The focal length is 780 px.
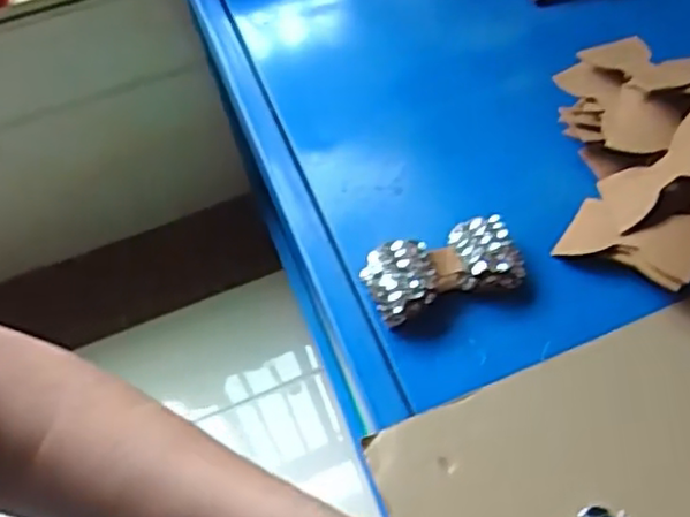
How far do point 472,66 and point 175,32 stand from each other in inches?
27.75

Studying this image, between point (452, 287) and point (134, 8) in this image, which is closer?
point (452, 287)

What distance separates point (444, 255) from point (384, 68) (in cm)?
27.7

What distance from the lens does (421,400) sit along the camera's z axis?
0.418 meters

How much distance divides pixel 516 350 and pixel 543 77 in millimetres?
233

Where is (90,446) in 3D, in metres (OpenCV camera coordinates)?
(-0.094, 0.070, 0.309)

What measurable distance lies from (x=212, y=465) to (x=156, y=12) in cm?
98.6

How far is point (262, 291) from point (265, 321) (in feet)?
0.194

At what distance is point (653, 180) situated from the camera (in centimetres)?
44.6

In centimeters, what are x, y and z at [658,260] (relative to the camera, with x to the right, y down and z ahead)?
(17.9, 0.1, 42.9)

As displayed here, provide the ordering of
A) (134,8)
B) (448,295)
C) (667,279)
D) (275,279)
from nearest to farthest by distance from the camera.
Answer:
(667,279) → (448,295) → (134,8) → (275,279)

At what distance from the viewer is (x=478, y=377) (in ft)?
1.377

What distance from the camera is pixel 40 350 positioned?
1.126ft

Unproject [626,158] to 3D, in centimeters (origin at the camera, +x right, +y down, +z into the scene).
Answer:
(17.7, -6.3, 47.1)

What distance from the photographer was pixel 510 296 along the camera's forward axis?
454 millimetres

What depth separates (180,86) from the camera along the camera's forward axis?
128.5 centimetres

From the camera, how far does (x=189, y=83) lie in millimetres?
1282

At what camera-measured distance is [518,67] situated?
0.587 metres

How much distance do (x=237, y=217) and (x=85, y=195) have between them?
0.262 meters

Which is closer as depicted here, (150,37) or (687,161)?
(687,161)

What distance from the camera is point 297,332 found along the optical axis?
1.242 metres

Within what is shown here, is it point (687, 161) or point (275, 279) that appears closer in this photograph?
point (687, 161)

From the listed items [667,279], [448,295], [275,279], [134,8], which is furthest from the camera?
[275,279]
